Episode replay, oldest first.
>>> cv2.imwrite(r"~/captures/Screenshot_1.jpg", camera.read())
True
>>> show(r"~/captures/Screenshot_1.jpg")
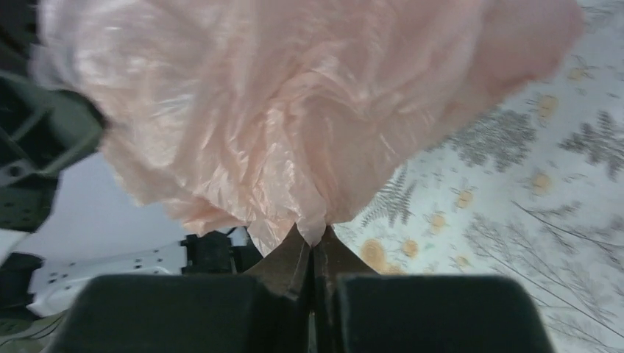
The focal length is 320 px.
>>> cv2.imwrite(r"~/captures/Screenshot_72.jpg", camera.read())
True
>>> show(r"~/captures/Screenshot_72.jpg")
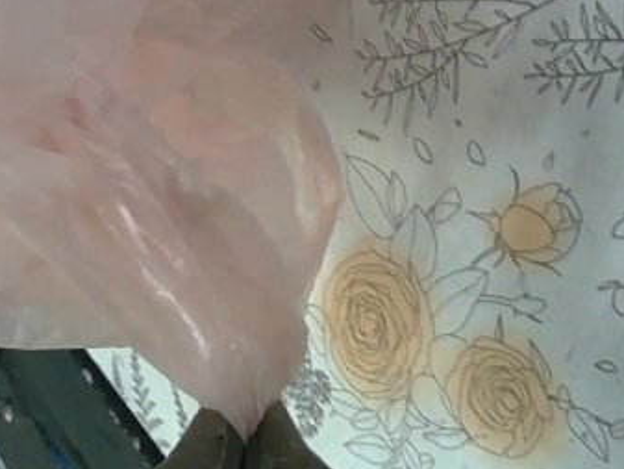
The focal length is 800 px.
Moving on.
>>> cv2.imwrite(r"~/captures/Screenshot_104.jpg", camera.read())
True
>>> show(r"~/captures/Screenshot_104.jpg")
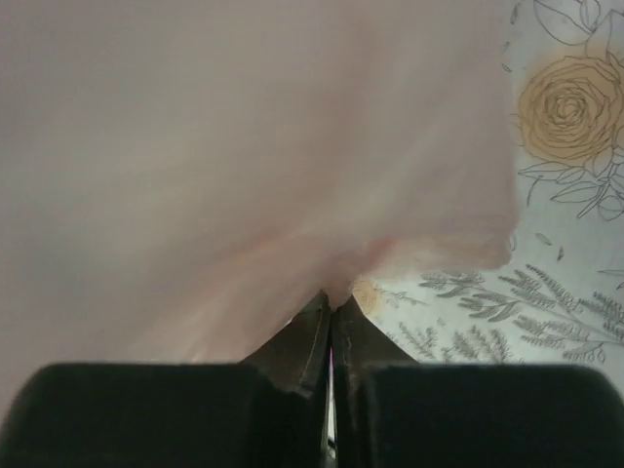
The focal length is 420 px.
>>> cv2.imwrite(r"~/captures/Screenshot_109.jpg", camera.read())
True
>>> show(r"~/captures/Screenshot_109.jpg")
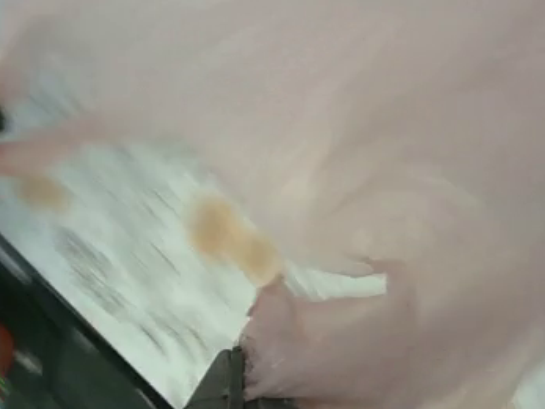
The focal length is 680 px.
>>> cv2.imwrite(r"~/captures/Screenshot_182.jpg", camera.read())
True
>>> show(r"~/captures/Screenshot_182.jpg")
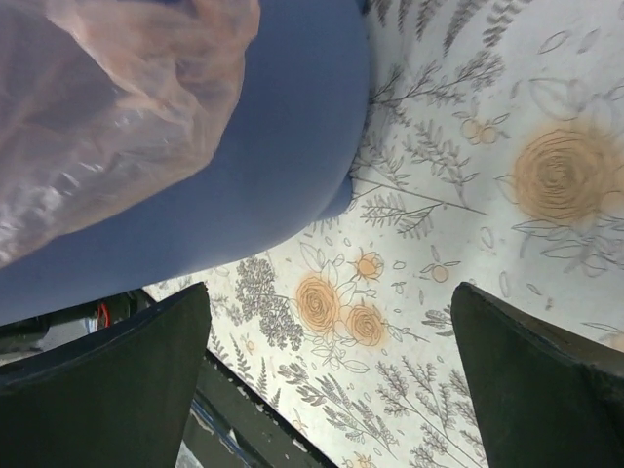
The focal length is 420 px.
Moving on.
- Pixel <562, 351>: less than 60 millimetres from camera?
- nope
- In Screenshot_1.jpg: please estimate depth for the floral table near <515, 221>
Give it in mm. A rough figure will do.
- About 247 millimetres.
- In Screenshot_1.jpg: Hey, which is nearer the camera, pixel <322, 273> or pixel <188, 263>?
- It's pixel <322, 273>.
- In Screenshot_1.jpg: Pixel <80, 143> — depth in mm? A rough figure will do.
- Depth: 142 millimetres.
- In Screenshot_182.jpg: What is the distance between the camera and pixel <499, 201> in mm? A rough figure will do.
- Maybe 199 millimetres.
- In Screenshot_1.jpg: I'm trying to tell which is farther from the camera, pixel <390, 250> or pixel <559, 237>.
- Pixel <390, 250> is the farther one.
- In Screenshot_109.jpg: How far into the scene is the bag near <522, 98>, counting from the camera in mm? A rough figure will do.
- Roughly 293 millimetres.
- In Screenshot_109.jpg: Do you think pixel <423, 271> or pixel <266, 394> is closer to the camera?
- That would be pixel <266, 394>.
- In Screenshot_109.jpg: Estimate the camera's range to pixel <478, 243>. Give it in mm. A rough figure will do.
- 295 millimetres, roughly.
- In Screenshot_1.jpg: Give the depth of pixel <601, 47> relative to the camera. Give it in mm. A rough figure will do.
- Approximately 216 millimetres.
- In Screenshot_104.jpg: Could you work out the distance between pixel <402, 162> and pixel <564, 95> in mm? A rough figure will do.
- Looks like 72 millimetres.
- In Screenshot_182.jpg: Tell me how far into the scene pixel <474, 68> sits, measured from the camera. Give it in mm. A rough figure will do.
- Depth: 201 millimetres.
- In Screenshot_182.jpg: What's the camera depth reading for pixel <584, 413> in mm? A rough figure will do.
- Roughly 67 millimetres from the viewpoint.
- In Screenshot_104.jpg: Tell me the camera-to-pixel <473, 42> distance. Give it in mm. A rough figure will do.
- Pixel <473, 42> sits about 175 millimetres away.
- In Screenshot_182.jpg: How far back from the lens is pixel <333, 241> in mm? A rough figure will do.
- The depth is 276 millimetres.
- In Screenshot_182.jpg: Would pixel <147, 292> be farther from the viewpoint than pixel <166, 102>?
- yep
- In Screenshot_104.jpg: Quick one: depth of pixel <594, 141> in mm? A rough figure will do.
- Looks like 157 millimetres.
